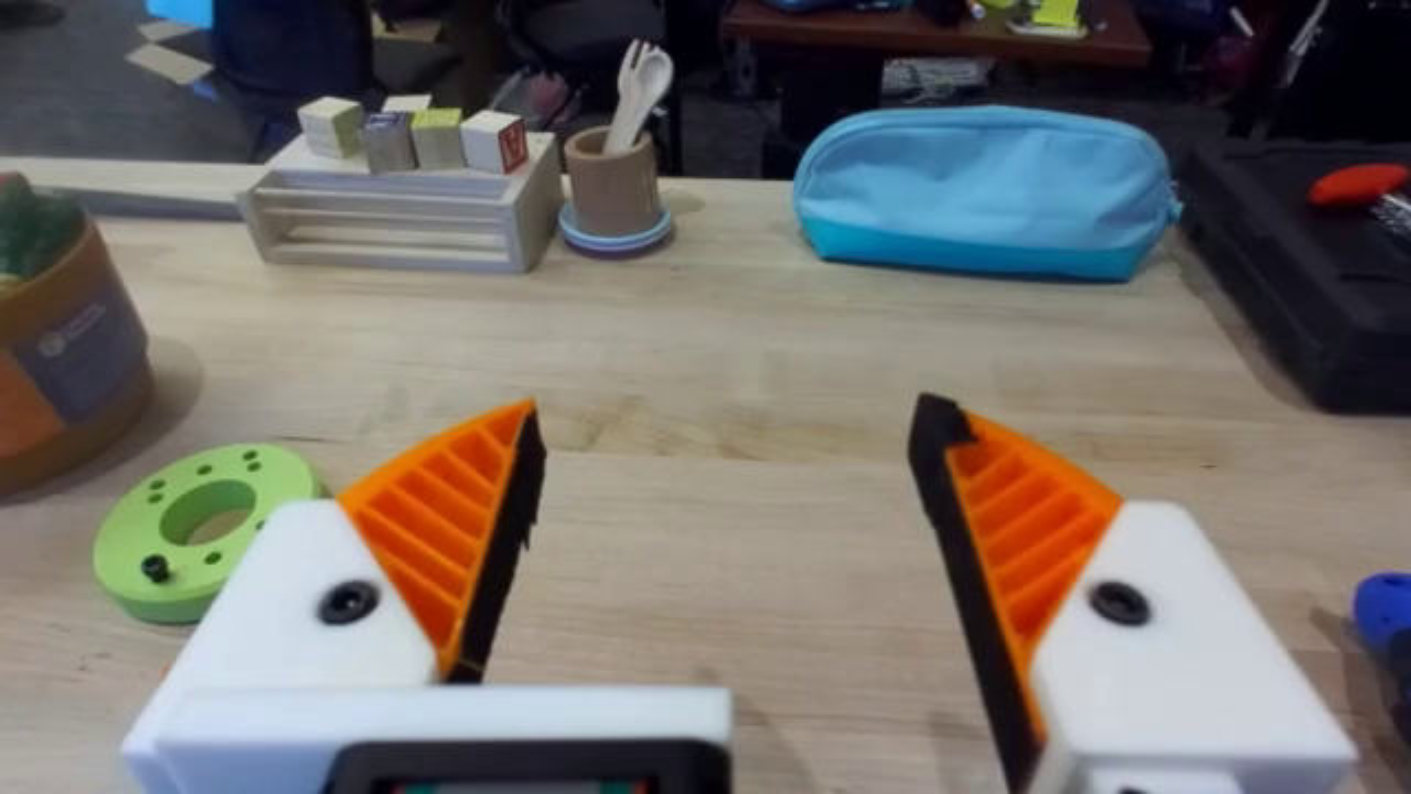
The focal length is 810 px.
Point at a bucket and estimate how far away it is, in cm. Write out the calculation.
Position in the image: (58, 331)
Opposite edges: (77, 215), (77, 466)
Span in the image = 466 − 215 = 251 px
Actual span ≈ 12.2 cm
Depth = focal length × actual span / span in the image = 810 × 12.2 / 251 = 39.4 cm
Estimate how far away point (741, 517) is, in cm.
37.2
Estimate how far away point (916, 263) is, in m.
0.531
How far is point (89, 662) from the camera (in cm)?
31.4
